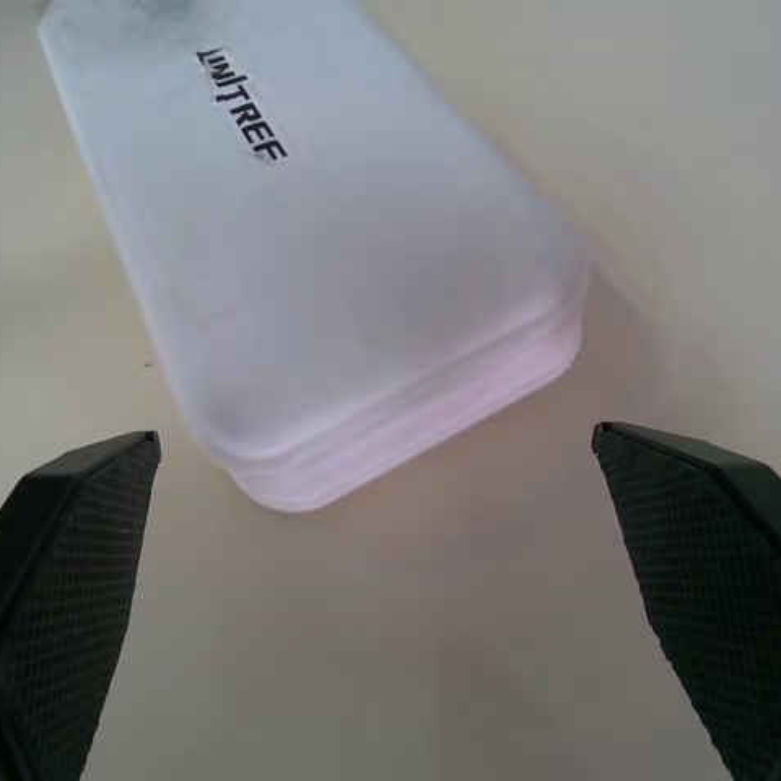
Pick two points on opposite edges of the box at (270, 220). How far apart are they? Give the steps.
True size ≈ 8.3 cm
Endpoints: (128, 275), (484, 139)
Apparent size = √((484 − 128)² + (275 − 139)²) = 381 px
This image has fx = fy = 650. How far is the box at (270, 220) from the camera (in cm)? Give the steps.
Depth = focal length × true size ÷ apparent size = 650 × 8.3 ÷ 381 = 14.2 cm
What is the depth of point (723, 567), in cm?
6.9
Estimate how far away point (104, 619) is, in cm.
7.7
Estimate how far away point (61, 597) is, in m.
0.065
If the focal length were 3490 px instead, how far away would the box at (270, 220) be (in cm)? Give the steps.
Depth = focal length × true size ÷ apparent size = 3490 × 8.3 ÷ 381 = 76.0 cm
